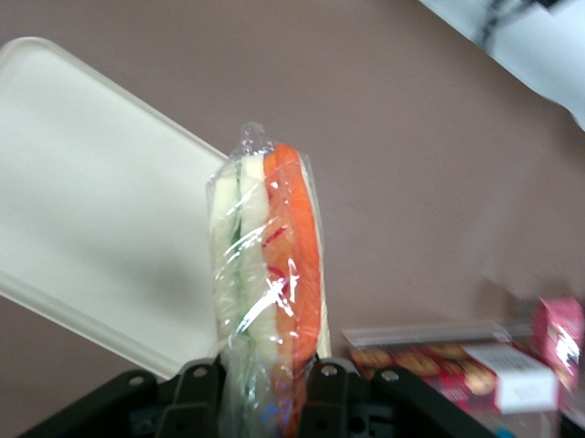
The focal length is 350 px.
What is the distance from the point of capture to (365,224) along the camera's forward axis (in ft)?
1.564

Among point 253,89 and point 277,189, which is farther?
point 253,89

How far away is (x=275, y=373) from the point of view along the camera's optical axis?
0.124 meters

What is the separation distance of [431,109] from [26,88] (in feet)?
1.665

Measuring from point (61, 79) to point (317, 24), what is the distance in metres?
0.320

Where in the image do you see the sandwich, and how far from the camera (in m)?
[266, 274], 0.139 m

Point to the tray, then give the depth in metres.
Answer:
[81, 192], 0.411 metres

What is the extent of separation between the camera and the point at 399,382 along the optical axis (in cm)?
9.9

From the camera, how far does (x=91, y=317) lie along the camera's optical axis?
1.359 ft

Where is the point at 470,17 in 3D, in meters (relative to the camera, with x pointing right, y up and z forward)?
(0.244, 0.285, 0.490)

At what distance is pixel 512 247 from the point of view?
1.700ft

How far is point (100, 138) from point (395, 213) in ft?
1.264

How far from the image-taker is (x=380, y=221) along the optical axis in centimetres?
48.1

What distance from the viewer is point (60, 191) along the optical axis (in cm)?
40.7

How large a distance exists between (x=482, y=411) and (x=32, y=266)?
0.534 m

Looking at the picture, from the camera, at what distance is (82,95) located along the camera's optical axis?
16.12 inches

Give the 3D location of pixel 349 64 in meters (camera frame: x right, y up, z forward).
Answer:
(0.071, 0.208, 0.470)

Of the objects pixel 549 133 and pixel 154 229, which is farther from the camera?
pixel 549 133

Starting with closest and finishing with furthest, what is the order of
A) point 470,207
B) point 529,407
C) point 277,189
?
point 277,189 → point 529,407 → point 470,207
